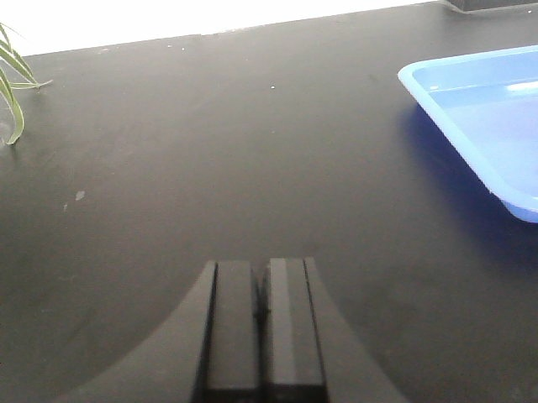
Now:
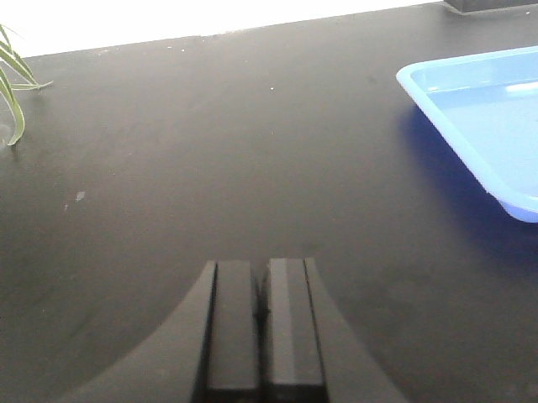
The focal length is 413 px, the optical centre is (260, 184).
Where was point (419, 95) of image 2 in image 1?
[420, 94]
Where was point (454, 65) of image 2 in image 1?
[456, 63]
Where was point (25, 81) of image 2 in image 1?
[25, 80]
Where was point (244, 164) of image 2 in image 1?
[244, 164]
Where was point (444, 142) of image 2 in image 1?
[445, 141]
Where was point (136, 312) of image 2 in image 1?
[136, 313]
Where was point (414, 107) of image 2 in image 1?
[415, 105]
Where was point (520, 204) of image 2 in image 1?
[522, 204]
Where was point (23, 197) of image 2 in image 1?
[22, 197]
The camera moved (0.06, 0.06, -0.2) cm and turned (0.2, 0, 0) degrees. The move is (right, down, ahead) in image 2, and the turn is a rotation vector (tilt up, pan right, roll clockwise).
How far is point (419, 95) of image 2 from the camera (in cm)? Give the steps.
Match in image 1: (420, 94)
Lens distortion: small
With the camera's turn undone = (420, 94) rotated by (-0.2, 0, 0) degrees = (420, 96)
Parallax in x = 420 - 419 = 1 px, too small to triangulate
Estimated depth ≈ 38.5 cm
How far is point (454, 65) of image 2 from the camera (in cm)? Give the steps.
Match in image 1: (456, 63)
Lens distortion: small
With the camera's turn undone = (456, 63) rotated by (-0.2, 0, 0) degrees = (456, 65)
Parallax in x = 456 - 454 = 2 px, too small to triangulate
Estimated depth ≈ 45.0 cm
